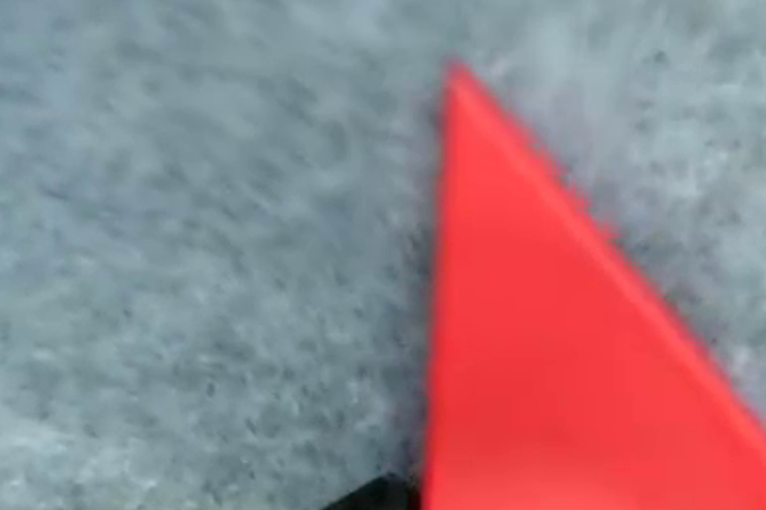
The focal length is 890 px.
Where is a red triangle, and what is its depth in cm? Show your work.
Pixel: (564, 423)
Endpoints: (429, 408), (762, 426)
Size in pixels = √((762 - 429)² + (426 - 408)²) = 333 px
Real size ≈ 4.5 cm
Distance from the camera = focal length · real size / size in pixels = 890 · 4.5 / 333 = 12.0 cm
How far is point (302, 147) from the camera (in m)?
0.111
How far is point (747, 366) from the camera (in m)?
0.122
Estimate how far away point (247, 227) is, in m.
0.117
